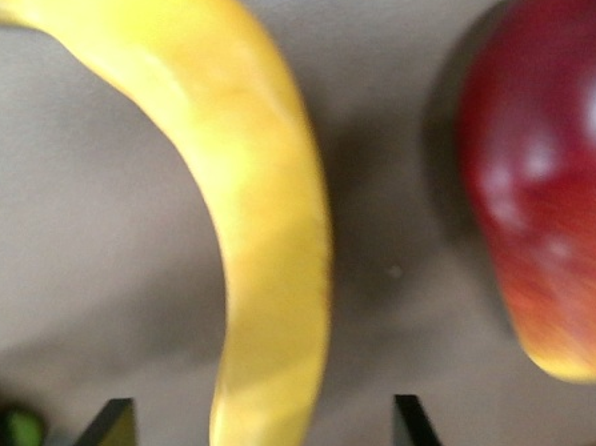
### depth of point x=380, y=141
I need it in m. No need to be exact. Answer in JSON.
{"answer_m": 0.17}

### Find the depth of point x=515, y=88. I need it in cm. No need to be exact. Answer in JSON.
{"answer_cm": 12}

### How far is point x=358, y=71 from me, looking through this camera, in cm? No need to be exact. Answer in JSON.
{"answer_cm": 16}

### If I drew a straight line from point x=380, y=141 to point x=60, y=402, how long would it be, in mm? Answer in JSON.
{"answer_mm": 159}

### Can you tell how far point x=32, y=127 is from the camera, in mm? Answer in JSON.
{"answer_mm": 162}

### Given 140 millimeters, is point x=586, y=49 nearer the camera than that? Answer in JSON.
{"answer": true}

